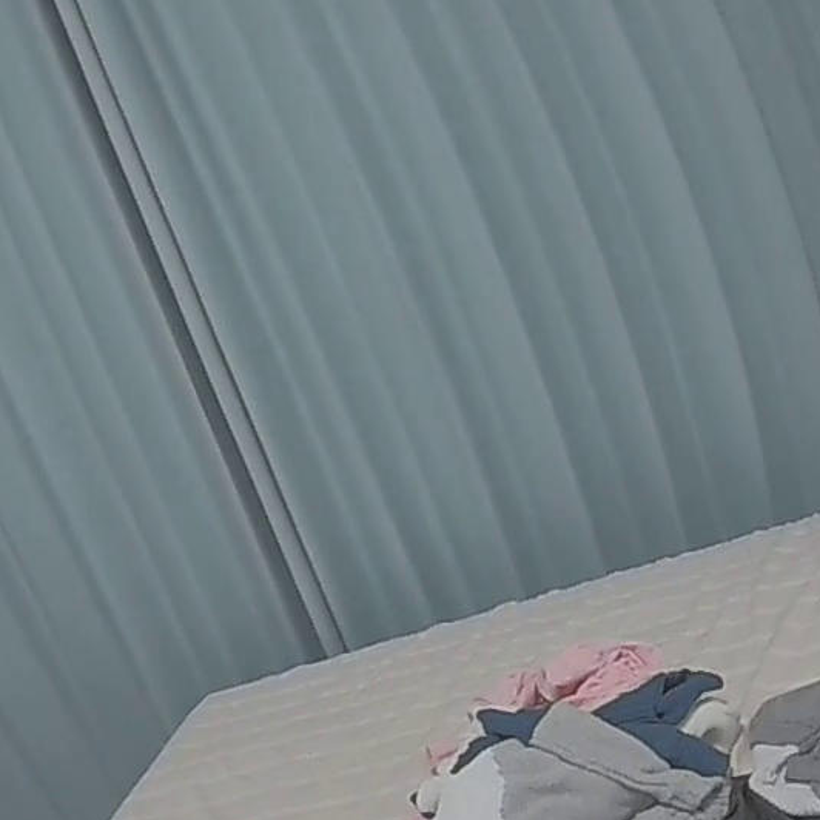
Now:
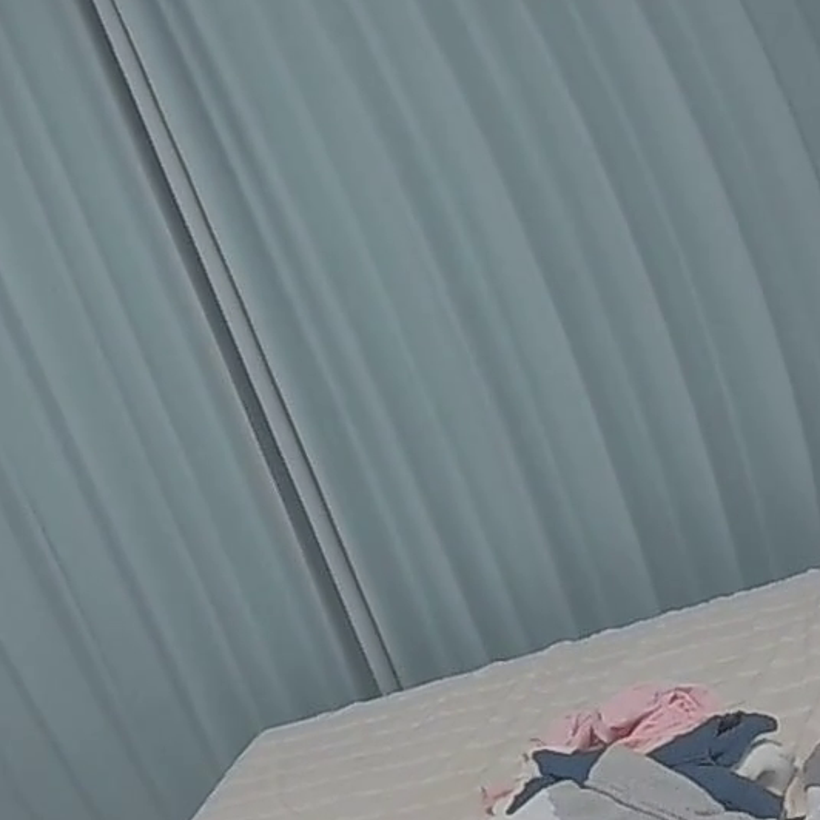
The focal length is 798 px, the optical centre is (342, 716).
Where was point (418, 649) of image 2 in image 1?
[363, 612]
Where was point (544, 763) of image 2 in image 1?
[489, 723]
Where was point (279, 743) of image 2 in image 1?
[223, 708]
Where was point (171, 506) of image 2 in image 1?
[113, 470]
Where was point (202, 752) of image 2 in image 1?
[148, 720]
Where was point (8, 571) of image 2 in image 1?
out of view
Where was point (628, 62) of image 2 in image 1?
[579, 22]
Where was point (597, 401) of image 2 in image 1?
[544, 363]
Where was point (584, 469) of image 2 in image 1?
[531, 431]
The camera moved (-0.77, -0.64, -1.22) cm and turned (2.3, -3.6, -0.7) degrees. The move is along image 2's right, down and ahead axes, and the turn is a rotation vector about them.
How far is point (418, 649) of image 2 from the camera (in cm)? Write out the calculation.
Same point in image 1: (363, 612)
Lens distortion: small
Without the rotation = (363, 612) rotated by (-2.3, 3.6, 0.7) degrees = (414, 645)
Disparity in x = 414 - 418 = -4 px, too small to triangulate
Depth: about 175.8 cm
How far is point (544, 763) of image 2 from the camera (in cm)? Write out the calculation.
Same point in image 1: (489, 723)
Lens distortion: small
Without the rotation = (489, 723) rotated by (-2.3, 3.6, 0.7) degrees = (541, 758)
Disparity in y = 758 - 763 = -5 px, too small to triangulate
Depth: about 81.8 cm
